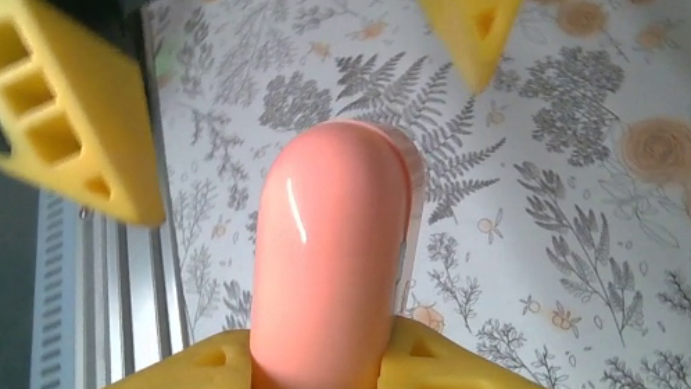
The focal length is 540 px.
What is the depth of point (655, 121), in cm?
30.8
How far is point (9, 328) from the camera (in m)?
0.42
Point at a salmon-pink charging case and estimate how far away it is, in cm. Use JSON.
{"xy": [342, 203], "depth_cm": 7.3}
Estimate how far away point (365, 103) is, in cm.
39.2
